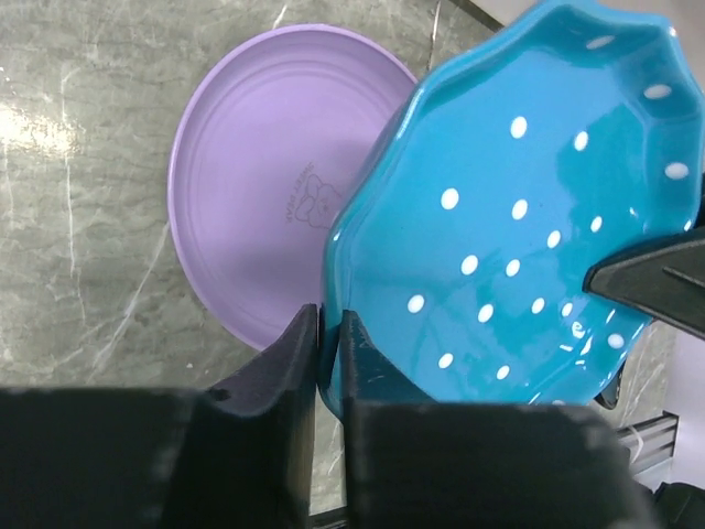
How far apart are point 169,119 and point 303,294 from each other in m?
0.13

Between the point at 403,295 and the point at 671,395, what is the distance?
791 millimetres

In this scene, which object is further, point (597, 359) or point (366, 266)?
point (597, 359)

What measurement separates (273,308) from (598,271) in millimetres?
183

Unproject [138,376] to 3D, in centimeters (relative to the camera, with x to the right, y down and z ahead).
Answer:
(-11.7, 6.0, 23.6)

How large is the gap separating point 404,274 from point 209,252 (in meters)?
0.14

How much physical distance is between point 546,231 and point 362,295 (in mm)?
92

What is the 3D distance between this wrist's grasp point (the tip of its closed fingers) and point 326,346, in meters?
0.02

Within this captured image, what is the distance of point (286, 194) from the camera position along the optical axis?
0.27m

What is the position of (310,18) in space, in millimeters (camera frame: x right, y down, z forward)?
(-25, -155, 266)

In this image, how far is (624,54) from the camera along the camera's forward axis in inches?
6.26

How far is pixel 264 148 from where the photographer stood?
0.26 meters

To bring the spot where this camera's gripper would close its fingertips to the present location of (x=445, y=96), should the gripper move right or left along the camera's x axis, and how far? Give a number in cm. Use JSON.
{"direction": "right", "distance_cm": 3.6}

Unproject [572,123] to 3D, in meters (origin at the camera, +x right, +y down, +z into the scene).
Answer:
(0.087, -0.057, 0.169)

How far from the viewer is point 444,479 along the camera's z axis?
0.101 feet

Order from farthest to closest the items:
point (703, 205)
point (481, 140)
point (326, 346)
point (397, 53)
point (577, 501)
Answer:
1. point (397, 53)
2. point (703, 205)
3. point (481, 140)
4. point (326, 346)
5. point (577, 501)

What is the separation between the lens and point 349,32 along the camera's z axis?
24.9cm

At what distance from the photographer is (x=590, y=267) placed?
20.8 centimetres

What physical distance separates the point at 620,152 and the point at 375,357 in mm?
162

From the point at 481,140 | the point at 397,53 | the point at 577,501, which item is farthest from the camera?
the point at 397,53

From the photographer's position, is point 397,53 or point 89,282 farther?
point 397,53

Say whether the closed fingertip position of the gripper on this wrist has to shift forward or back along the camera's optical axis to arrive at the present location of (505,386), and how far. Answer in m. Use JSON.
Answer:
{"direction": "forward", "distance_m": 0.061}

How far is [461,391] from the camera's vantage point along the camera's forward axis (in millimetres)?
194

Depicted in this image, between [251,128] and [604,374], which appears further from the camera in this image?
[251,128]

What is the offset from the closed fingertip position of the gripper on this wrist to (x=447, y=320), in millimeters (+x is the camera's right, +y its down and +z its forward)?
(45, 4, 27)

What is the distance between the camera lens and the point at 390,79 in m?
0.28

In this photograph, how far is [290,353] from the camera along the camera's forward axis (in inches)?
4.01
